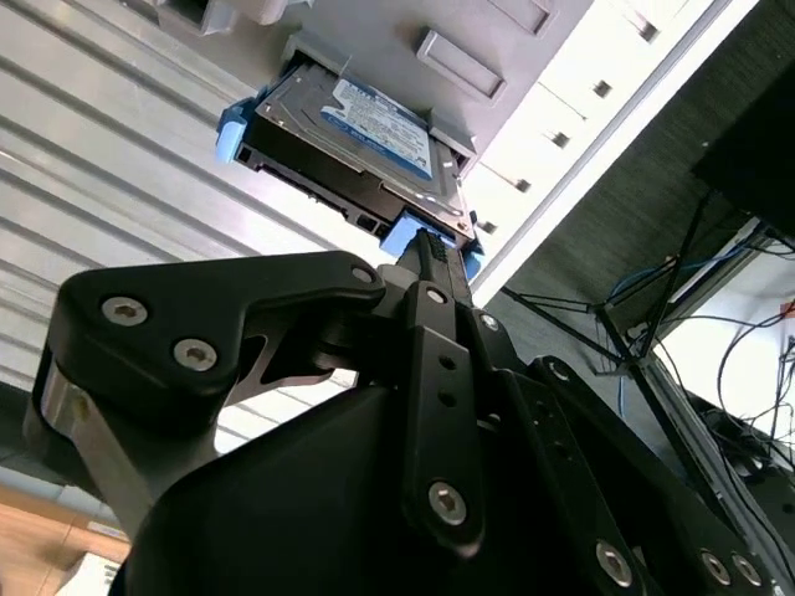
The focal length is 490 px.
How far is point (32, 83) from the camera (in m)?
0.32
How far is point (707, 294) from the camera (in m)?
1.22
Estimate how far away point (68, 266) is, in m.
0.39
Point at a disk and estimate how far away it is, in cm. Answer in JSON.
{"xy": [360, 130], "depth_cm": 22.6}
